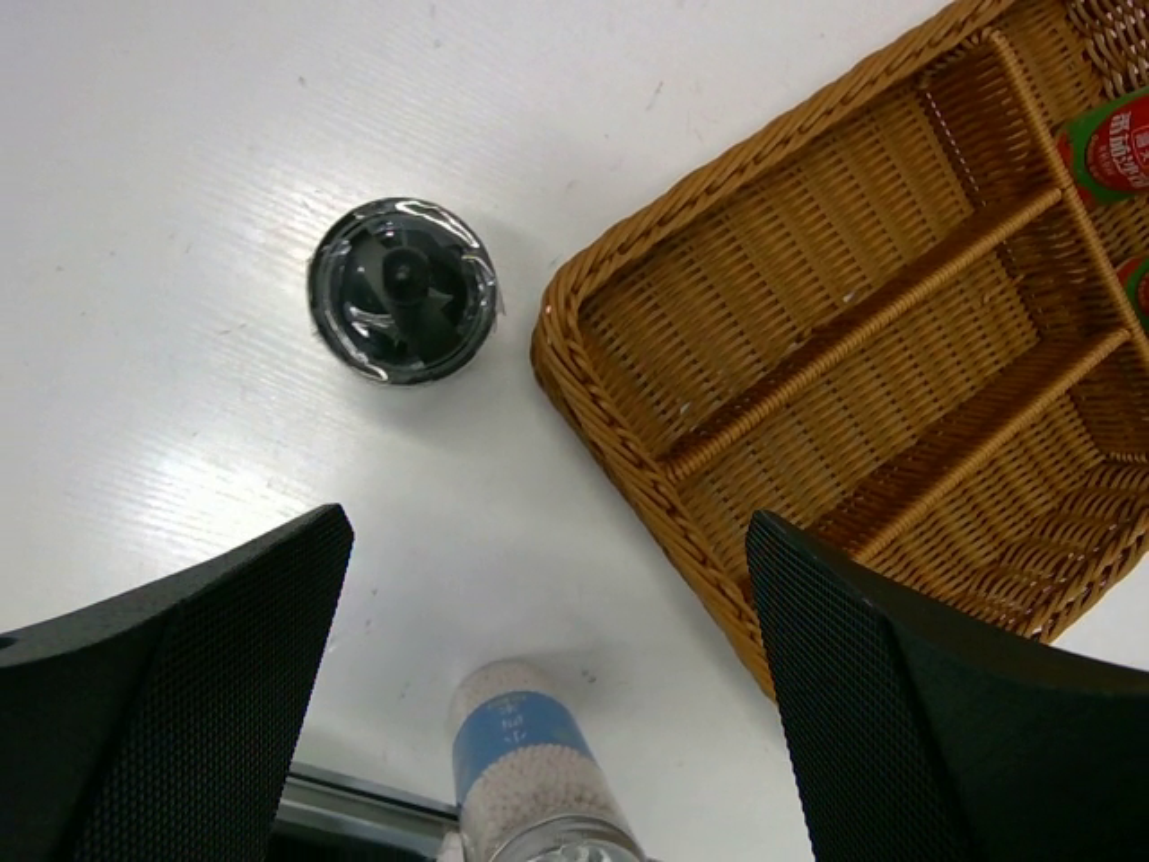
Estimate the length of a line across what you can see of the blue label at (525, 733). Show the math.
Physical span ≈ 5.2 cm
Endpoints: (452, 757), (572, 718)
Span in the image = sqrt((572 - 452)^2 + (757 - 718)^2) = 126 px
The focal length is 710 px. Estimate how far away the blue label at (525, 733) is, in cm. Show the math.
Depth = focal length * physical span / span in the image = 710 * 5.2 / 126 = 29.3 cm
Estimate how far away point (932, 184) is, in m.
0.382
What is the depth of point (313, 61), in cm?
31.4
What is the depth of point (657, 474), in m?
0.301
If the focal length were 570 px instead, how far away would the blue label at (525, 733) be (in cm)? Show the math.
Depth = focal length * physical span / span in the image = 570 * 5.2 / 126 = 23.5 cm
